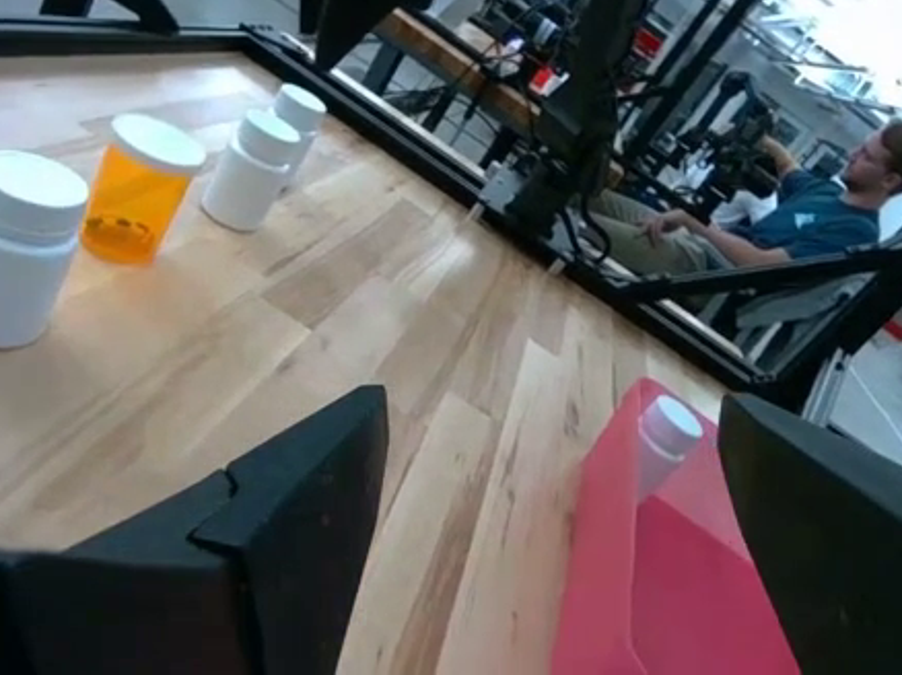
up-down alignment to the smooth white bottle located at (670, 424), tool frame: 0.152 m down
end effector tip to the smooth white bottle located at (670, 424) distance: 0.319 m
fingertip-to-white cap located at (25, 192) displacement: 0.181 m to the left, 0.014 m up, 0.139 m forward
